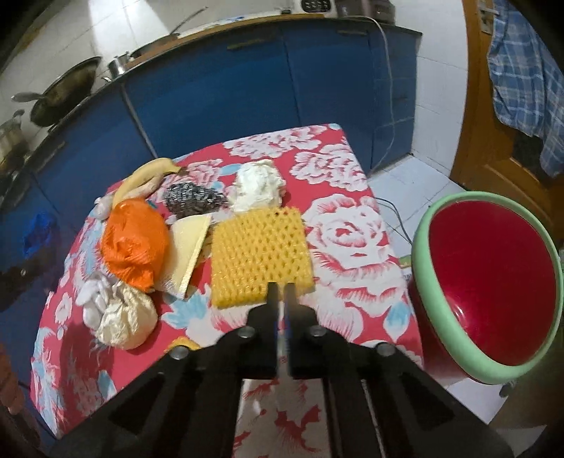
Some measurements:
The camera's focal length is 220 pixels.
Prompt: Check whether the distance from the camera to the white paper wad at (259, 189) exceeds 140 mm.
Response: Yes.

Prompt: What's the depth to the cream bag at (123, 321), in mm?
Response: 128

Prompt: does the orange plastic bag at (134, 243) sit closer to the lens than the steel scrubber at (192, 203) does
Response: Yes.

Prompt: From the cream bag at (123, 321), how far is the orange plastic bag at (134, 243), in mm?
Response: 64

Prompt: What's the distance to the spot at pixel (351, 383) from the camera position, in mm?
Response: 52

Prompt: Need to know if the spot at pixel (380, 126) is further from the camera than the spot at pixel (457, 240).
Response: Yes.

